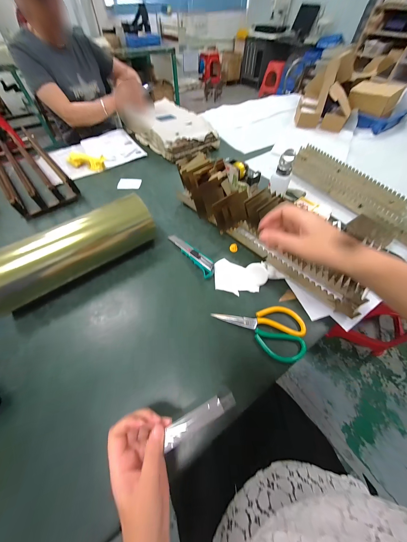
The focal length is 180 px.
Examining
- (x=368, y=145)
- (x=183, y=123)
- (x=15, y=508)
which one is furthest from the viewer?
(x=368, y=145)

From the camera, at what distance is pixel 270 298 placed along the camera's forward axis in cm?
42.9

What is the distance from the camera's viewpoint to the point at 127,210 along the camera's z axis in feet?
1.413

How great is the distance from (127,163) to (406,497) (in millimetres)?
1745

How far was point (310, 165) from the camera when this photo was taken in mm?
668

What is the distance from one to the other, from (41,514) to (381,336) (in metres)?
1.480

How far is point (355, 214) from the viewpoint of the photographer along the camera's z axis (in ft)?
1.773

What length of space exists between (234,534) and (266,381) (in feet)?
0.742

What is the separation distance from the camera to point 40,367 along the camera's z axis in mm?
341

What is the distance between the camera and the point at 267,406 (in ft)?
1.343

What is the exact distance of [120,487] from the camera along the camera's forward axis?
0.206 m

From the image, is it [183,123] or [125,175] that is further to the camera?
[183,123]

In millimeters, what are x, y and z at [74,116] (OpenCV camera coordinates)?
(-557, -667, 790)

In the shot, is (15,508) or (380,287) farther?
(15,508)

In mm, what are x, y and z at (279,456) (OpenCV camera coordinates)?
(151, 369, 365)

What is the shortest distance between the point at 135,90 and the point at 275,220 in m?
0.928

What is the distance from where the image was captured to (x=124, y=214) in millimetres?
433

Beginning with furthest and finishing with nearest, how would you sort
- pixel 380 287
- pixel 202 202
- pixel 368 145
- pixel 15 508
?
pixel 368 145 > pixel 202 202 > pixel 15 508 > pixel 380 287

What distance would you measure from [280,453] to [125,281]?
1.607ft

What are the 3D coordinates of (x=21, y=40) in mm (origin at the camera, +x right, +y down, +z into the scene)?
(-692, -881, 698)

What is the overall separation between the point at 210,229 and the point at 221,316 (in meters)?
0.269

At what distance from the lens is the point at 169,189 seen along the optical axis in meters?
0.644
